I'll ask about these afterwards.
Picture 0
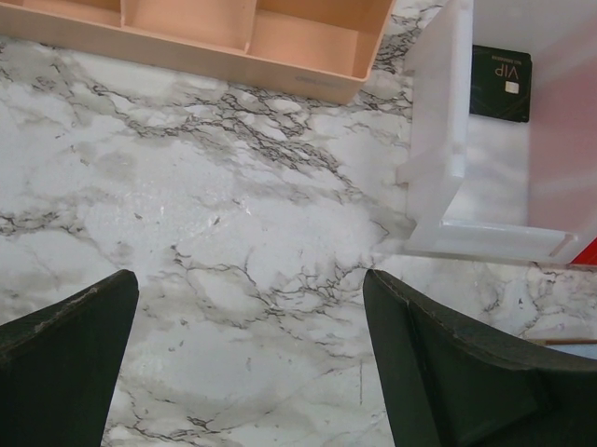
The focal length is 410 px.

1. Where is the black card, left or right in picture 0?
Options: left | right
right
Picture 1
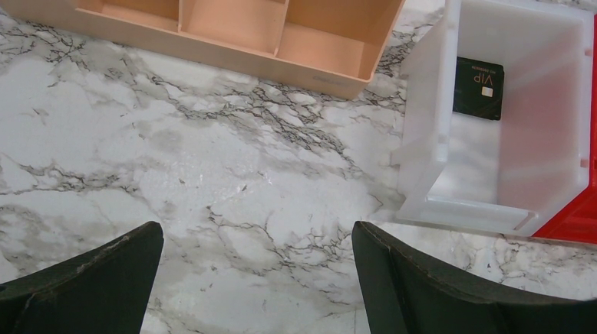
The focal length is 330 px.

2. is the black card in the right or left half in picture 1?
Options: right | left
right
